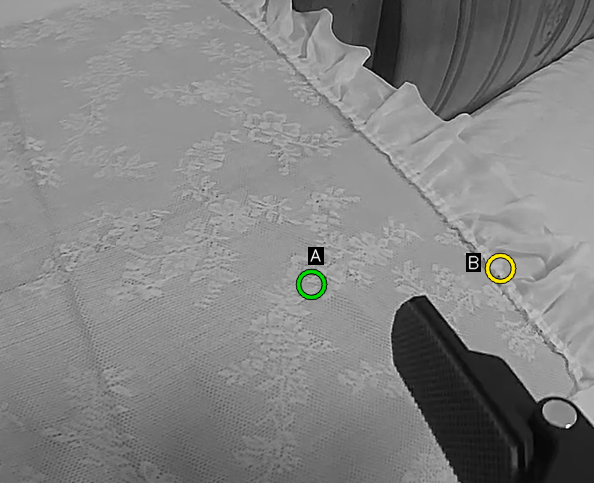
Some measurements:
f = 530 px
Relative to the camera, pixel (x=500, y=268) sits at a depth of forty-one centimetres.
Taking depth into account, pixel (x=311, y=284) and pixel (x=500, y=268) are sixteen centimetres apart.
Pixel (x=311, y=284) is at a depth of thirty-seven centimetres.
